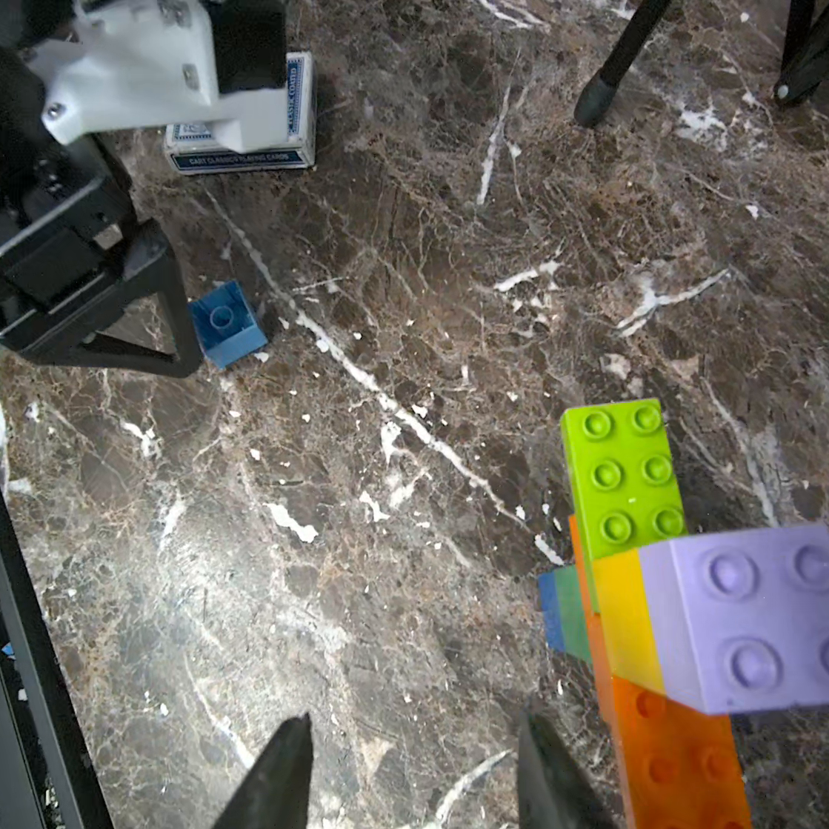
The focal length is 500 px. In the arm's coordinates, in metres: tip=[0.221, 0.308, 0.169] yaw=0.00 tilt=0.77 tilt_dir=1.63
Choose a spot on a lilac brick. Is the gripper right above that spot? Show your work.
Lilac brick: at (750, 603)
Going straight down, the gripper lands at: (425, 670)
Gap right in the picture ≈ 0.067 m
Gap up in the picture ≈ 0.024 m
Picture right, in the arm's axes = (cos(yaw), sin(yaw)) = (cos(0.00), sin(0.00)) = (1.000, 0.000)
Picture up, in the arm's axes = (-sin(yaw), cos(yaw)) = (0.000, 1.000)
Move = gap right × picture right + gap up × picture up = 0.067 × (1.000, 0.000) + 0.024 × (0.000, 1.000) = (0.067, 0.024) m
Target = tip + move = (0.221, 0.308) + (0.067, 0.024) = (0.288, 0.332) m
Length of the move = √(0.067² + 0.024²) = 0.071 m
Lined up (within 0.02 m)? 0.071 ≥ 0.02, so no
